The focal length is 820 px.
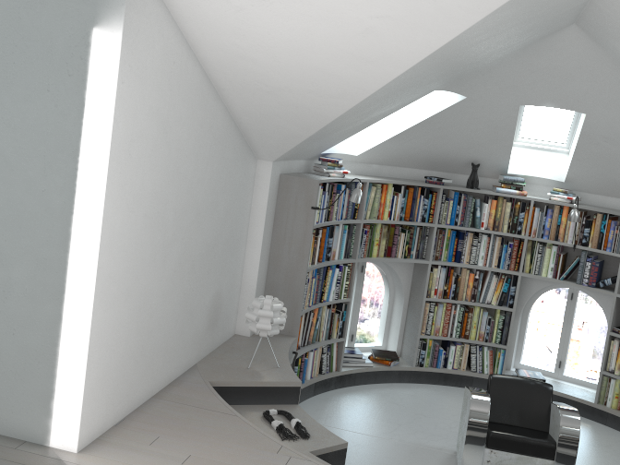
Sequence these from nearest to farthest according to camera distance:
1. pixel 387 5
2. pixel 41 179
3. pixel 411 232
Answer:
pixel 387 5, pixel 41 179, pixel 411 232

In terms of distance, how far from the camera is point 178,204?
5.15m

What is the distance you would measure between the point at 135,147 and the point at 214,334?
231 cm

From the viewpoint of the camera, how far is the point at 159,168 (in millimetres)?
4757

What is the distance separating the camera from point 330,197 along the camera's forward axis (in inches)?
286

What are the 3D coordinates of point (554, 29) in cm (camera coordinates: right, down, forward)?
(184, -152, 606)

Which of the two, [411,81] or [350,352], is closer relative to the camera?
[411,81]

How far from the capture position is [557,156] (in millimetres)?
8247

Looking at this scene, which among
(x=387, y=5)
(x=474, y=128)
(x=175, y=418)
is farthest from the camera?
(x=474, y=128)

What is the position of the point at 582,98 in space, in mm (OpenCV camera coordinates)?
(2339, -1152, 6953)

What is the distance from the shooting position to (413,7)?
393 centimetres

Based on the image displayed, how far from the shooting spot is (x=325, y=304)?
751 cm

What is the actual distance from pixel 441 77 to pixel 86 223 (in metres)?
2.90

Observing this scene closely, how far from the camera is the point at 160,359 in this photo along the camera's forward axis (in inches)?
209

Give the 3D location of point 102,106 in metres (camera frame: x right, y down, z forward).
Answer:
(-1.04, -0.63, 4.10)

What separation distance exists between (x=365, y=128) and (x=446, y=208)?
124cm

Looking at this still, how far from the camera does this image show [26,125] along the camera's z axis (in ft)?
13.8

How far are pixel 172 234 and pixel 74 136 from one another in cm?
116

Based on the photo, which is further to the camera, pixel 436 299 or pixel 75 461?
pixel 436 299

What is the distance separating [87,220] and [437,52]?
205cm

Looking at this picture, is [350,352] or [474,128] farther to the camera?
[350,352]

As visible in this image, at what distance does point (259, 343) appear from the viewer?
22.0ft

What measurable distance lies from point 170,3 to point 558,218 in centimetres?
506
